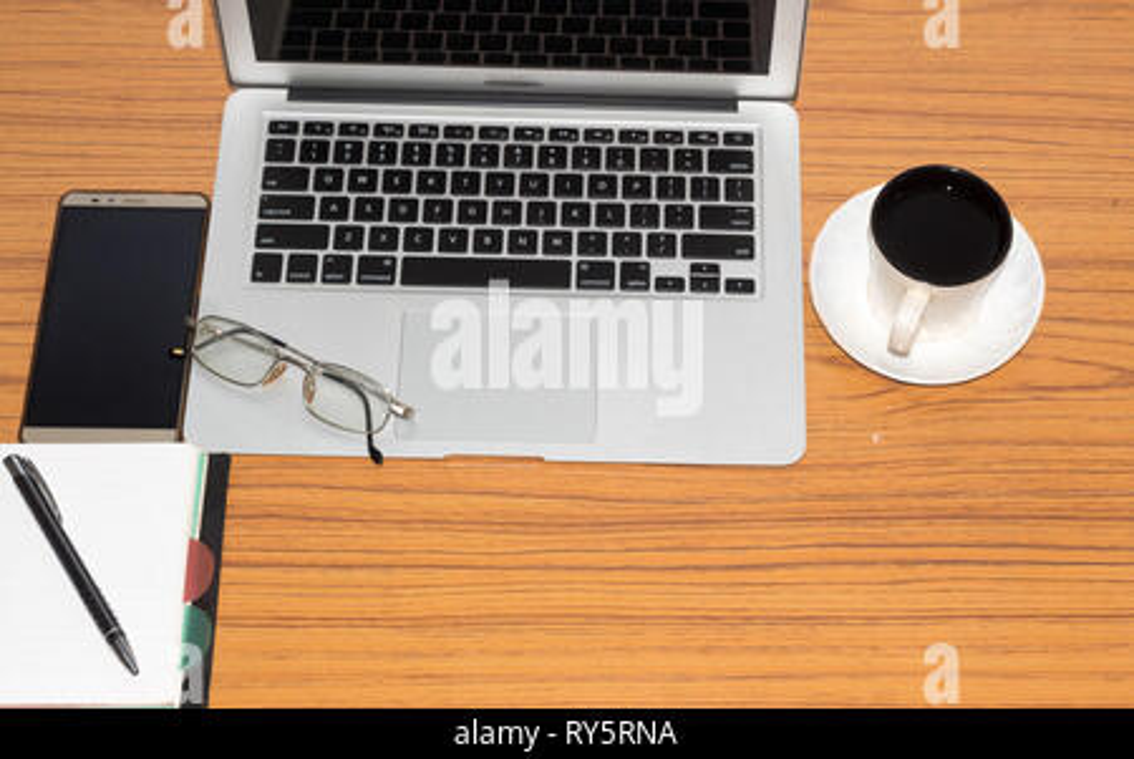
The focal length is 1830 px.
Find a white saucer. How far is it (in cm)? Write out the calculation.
Position in the image: (926, 354)
Opposite edges: (812, 278), (1029, 334)
Size in the image = √((1029 − 812)² + (334 − 278)²) = 224 px
Real size ≈ 12.0 cm
Distance from the camera = focal length × real size / size in the image = 1830 × 12.0 / 224 = 98.0 cm
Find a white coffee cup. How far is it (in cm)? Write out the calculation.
Position in the image: (933, 253)
Opposite edges: (903, 354), (961, 170)
Size in the image = √((961 − 903)² + (354 − 170)²) = 193 px
Real size ≈ 9.9 cm
Distance from the camera = focal length × real size / size in the image = 1830 × 9.9 / 193 = 93.9 cm
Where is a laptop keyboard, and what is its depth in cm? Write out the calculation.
Position in the image: (507, 205)
Opposite edges: (260, 200), (754, 210)
Size in the image = √((754 − 260)² + (210 − 200)²) = 494 px
Real size ≈ 27.0 cm
Distance from the camera = focal length × real size / size in the image = 1830 × 27.0 / 494 = 100.0 cm
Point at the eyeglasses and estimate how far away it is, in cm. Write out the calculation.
Position in the image: (318, 376)
Opposite edges: (190, 326), (412, 417)
Size in the image = √((412 − 190)² + (417 − 326)²) = 240 px
Real size ≈ 12.7 cm
Distance from the camera = focal length × real size / size in the image = 1830 × 12.7 / 240 = 96.8 cm
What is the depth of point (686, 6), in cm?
99.7
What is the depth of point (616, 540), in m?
0.964
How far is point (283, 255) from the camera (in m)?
0.994
